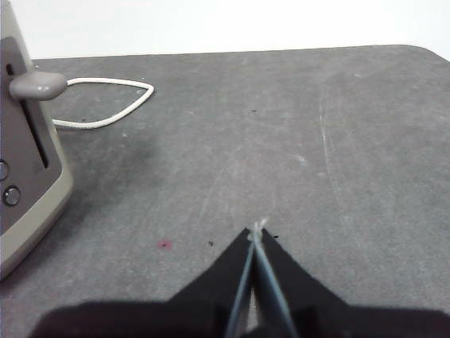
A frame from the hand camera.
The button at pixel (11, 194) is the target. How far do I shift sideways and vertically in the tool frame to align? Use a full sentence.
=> Aligning the claw with the button at pixel (11, 194) in the end effector's frame takes 0.165 meters left and 0.032 meters down.
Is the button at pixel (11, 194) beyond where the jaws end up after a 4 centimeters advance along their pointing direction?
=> Yes
